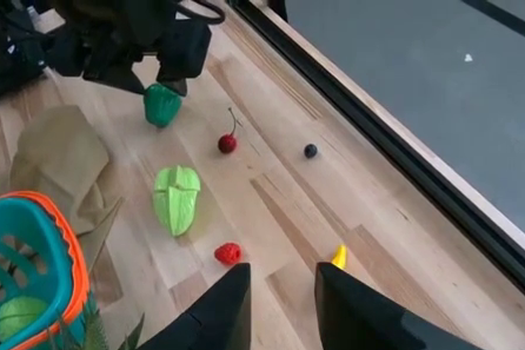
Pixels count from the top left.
With depth held fixed, what translation aligns the gripper with the green ball seen at <20, 311>? [cm] Leave out the unit. Positive means left and down.

(+23, +16)

I need the distance between the fingertips and the red berry seen at <228, 251>. [cm] Leave out the unit.

28

